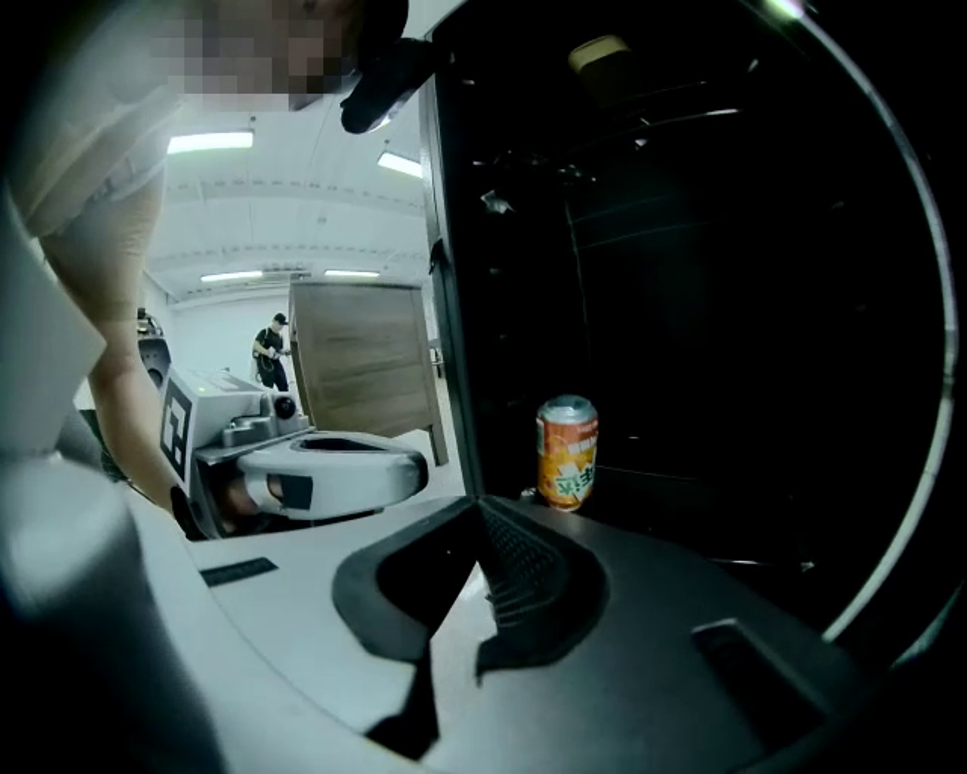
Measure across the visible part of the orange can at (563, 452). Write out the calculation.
Physical size ≈ 5.9 cm
Endpoints: (537, 452), (596, 452)
Size in pixels = 596 - 537 = 59 px
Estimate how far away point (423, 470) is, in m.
0.110
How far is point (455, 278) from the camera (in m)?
0.199
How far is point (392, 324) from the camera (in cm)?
83.6
